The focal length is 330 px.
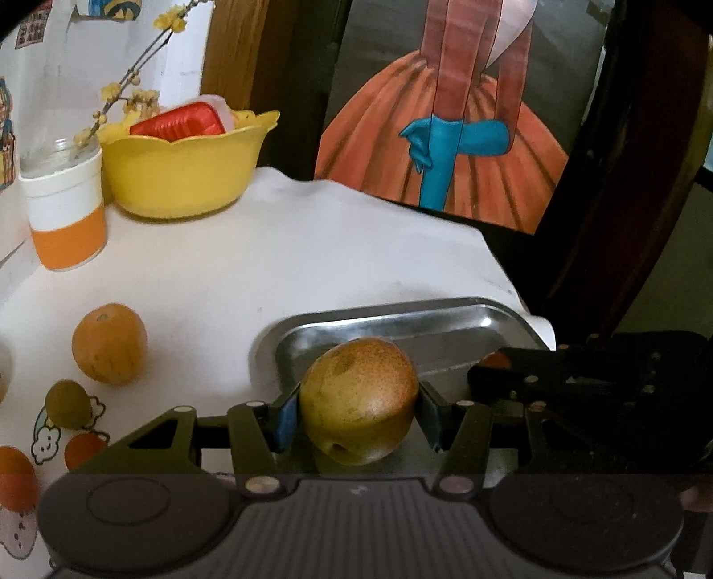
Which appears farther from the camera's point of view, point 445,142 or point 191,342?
point 445,142

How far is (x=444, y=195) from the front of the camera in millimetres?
717

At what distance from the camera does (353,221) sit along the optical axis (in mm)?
375

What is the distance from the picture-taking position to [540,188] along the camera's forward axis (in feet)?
2.336

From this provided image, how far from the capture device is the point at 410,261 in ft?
1.086

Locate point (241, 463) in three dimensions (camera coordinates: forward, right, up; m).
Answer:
(0.066, -0.027, -0.035)

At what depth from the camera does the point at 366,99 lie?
56.7 centimetres

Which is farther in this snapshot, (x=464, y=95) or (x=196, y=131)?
(x=464, y=95)

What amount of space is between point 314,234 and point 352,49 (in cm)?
45.8

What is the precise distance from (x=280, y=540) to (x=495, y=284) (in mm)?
342

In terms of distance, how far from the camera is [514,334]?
23.8 cm

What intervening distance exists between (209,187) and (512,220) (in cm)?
73.7

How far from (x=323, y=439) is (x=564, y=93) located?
86.3 centimetres

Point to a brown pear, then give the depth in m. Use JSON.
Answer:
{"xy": [361, 401], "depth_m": 0.118}

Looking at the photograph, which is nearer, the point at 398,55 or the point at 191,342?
the point at 191,342

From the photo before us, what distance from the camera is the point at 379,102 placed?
22.54 inches

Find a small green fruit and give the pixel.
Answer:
[69, 403]

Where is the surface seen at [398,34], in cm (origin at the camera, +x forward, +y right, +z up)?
(47.7, 7.6, 53.4)

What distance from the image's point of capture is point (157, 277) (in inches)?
9.04
